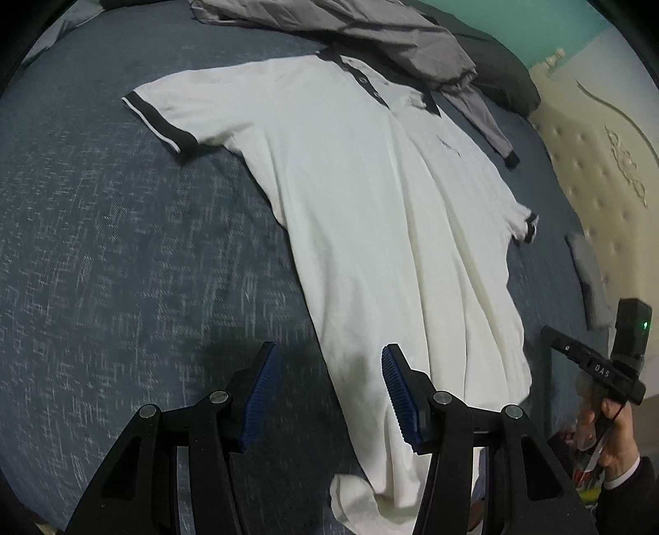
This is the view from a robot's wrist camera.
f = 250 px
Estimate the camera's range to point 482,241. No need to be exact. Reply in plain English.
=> About 30 centimeters from the camera.
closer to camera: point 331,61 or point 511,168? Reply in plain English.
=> Going with point 331,61.
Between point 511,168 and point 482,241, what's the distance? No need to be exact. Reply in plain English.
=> 39 centimeters or so.
